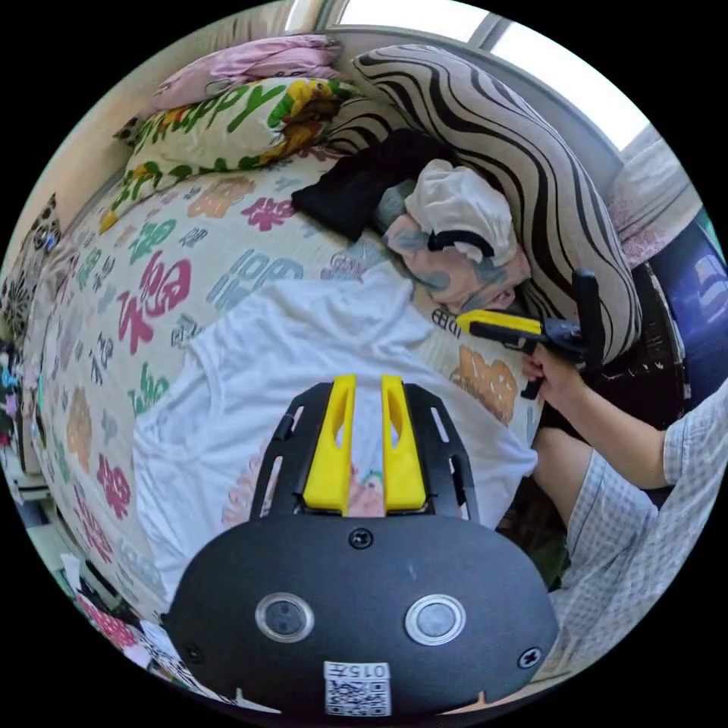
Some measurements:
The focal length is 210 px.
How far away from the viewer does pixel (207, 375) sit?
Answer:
From where the picture was taken, pixel (207, 375) is about 0.256 metres away.
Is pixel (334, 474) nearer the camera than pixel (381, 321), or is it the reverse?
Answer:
Of pixel (334, 474) and pixel (381, 321), the shallower in depth is pixel (334, 474).
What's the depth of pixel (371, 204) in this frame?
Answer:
Measured from the camera, pixel (371, 204) is 0.318 metres away.
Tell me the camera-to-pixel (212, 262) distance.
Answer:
From the lens, pixel (212, 262) is about 0.288 metres away.
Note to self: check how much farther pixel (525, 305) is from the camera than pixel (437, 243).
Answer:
Behind pixel (437, 243), at a greater camera distance, sits pixel (525, 305), by 0.095 metres.
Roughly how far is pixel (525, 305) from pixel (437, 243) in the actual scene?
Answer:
Going straight from pixel (525, 305) to pixel (437, 243) covers 0.259 metres.
